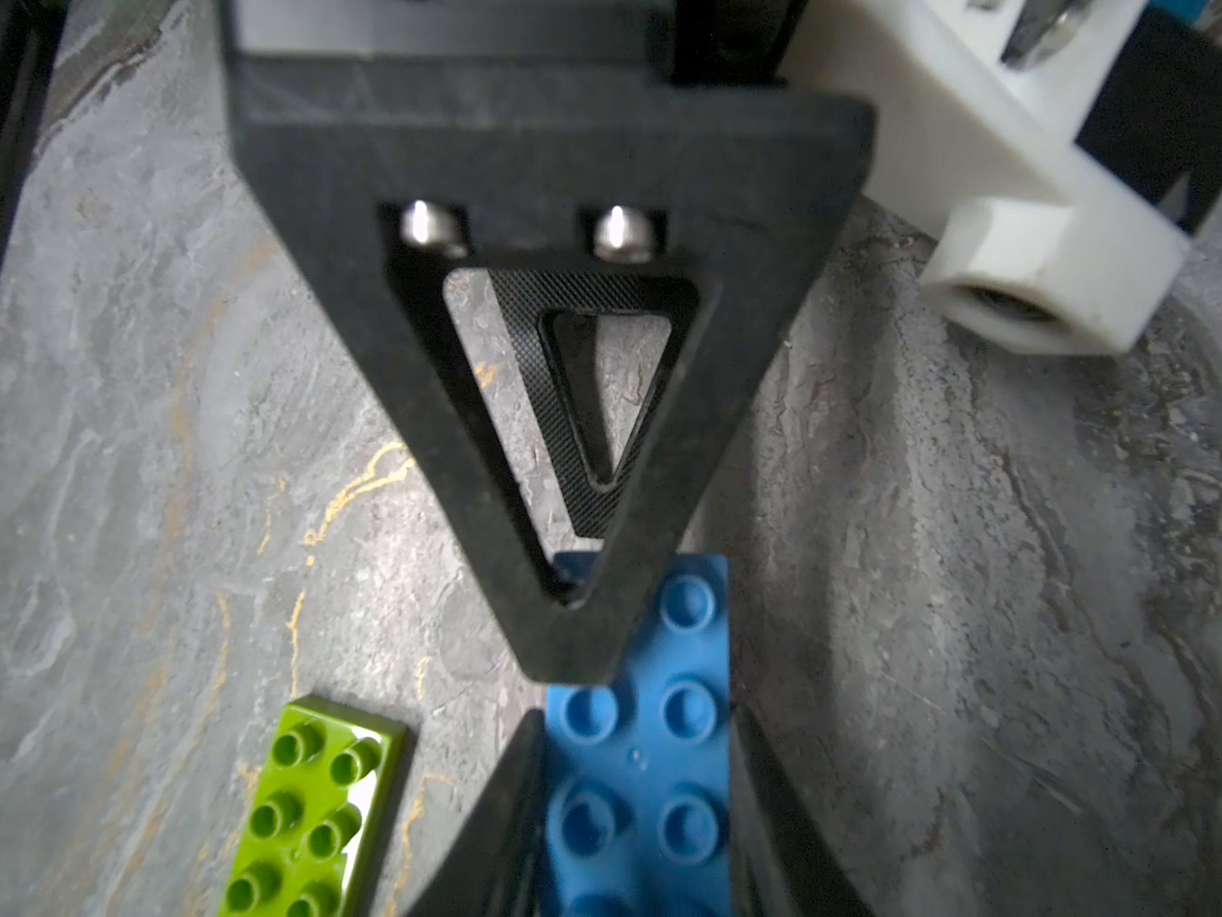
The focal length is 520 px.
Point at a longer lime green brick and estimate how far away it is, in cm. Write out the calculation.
Pixel: (308, 845)
Endpoints: (253, 801), (380, 840)
Size in pixels = sqrt((380 - 253)^2 + (840 - 801)^2) = 133 px
True size ≈ 3.2 cm
Depth = focal length * true size / size in pixels = 520 * 3.2 / 133 = 12.5 cm
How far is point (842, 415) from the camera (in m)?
0.152
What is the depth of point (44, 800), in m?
0.142
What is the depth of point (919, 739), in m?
0.139
